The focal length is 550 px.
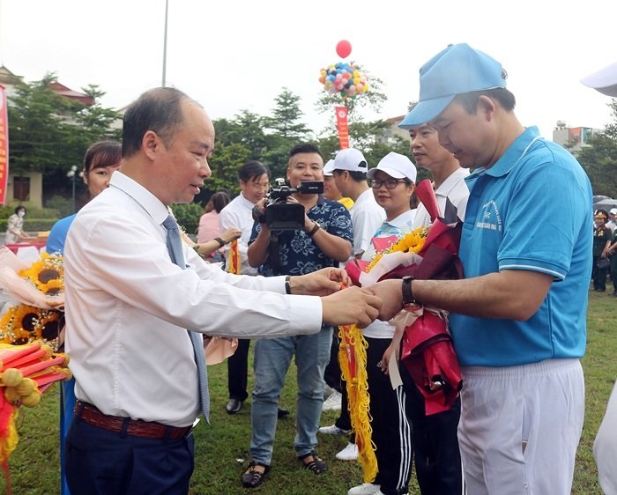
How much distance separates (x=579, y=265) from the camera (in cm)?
199

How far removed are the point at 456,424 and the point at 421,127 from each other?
5.49 ft

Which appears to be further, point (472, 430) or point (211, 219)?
point (211, 219)

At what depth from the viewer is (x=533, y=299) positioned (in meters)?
1.82

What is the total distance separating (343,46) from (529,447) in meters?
15.0

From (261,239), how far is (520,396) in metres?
2.36

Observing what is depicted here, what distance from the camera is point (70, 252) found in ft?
6.75

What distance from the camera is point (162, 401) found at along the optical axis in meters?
2.01

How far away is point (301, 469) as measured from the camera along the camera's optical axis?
13.6ft

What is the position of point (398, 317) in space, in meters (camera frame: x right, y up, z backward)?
(0.40, -0.31, -2.40)

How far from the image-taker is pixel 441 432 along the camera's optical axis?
293 centimetres

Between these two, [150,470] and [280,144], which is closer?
[150,470]

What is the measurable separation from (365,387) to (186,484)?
5.37 ft

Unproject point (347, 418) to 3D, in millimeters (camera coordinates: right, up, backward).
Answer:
(347, -1516, -4852)

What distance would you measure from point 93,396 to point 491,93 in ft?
6.01

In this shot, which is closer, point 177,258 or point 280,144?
point 177,258

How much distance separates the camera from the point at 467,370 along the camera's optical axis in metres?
2.16

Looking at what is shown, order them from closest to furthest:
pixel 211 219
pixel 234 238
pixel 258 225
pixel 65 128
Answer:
pixel 258 225 < pixel 234 238 < pixel 211 219 < pixel 65 128

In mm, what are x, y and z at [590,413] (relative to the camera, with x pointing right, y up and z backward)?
(2747, -1616, -5336)

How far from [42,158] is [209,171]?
37585mm

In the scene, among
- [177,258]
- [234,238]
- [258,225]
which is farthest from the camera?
[234,238]

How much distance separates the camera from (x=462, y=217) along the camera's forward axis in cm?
243

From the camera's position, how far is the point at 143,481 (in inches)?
78.9
